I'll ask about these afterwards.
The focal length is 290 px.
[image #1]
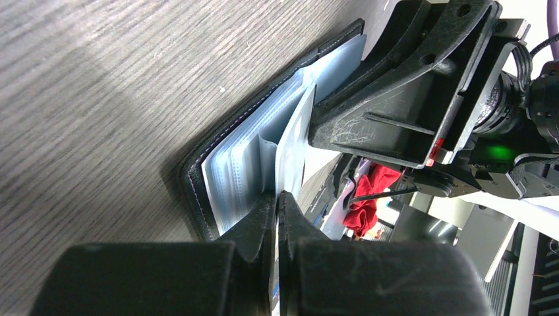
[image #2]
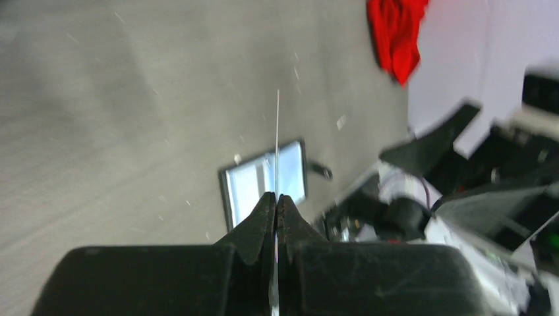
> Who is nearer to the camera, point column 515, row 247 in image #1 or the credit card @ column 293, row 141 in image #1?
credit card @ column 293, row 141 in image #1
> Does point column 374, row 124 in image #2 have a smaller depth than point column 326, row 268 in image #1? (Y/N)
N
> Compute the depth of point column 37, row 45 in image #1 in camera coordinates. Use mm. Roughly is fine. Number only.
52
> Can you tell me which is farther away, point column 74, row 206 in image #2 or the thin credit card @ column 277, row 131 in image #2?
thin credit card @ column 277, row 131 in image #2
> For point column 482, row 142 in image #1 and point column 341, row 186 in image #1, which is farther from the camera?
point column 341, row 186 in image #1
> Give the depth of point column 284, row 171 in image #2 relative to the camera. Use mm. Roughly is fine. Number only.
436
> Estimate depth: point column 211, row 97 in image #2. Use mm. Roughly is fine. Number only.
330
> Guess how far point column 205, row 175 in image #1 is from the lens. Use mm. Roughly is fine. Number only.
104
